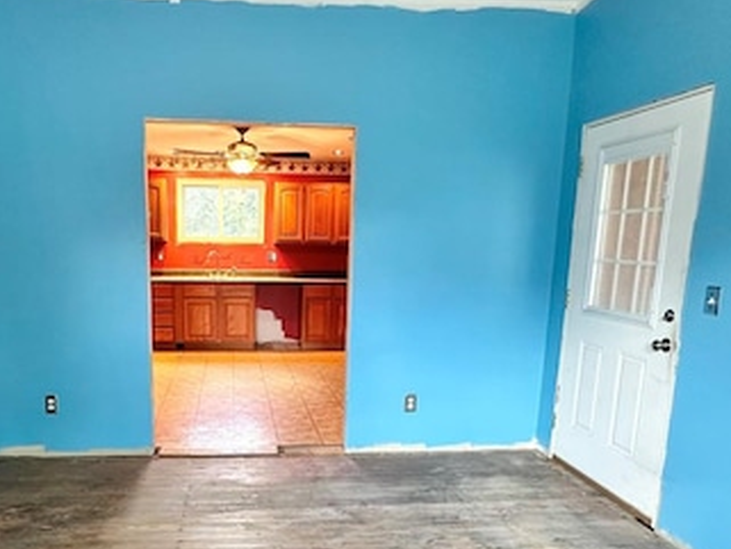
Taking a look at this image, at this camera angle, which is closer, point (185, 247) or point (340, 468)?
point (340, 468)

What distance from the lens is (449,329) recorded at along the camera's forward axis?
3.72 m

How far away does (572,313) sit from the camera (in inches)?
142

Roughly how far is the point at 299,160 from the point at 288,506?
538cm

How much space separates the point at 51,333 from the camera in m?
3.13

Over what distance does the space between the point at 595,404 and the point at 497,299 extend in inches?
32.8

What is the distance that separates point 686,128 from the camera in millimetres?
2886

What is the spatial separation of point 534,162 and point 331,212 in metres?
4.10

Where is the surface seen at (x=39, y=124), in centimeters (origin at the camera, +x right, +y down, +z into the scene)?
(-183, -82, 306)

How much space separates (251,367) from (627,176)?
402cm

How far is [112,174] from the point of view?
3.17 metres

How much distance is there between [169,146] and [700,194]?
5.54 metres

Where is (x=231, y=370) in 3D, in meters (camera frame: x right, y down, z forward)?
(-1.47, 1.04, 5.86)

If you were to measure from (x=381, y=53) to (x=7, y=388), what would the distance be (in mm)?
2934

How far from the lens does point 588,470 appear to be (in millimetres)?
3374

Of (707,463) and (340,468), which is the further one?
(340,468)

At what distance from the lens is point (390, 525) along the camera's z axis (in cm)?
268

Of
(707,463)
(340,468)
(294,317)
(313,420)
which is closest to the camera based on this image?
(707,463)

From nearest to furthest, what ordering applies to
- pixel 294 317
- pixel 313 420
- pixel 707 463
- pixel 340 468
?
pixel 707 463
pixel 340 468
pixel 313 420
pixel 294 317

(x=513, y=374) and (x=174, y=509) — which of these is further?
(x=513, y=374)

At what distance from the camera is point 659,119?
3059mm

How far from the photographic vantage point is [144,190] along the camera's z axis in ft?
10.7

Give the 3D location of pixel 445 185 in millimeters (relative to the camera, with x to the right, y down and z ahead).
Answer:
(424, -493, 3657)
